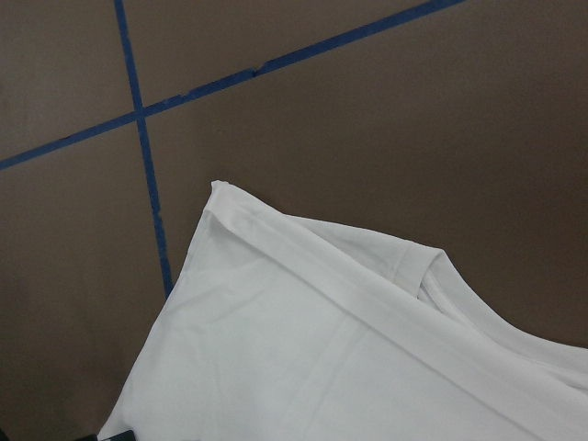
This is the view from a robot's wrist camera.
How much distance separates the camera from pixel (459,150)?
Maybe 0.329 m.
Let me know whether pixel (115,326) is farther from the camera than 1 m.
no
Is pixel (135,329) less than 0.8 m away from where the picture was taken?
yes
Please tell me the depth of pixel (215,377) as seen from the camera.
Around 0.375 m.
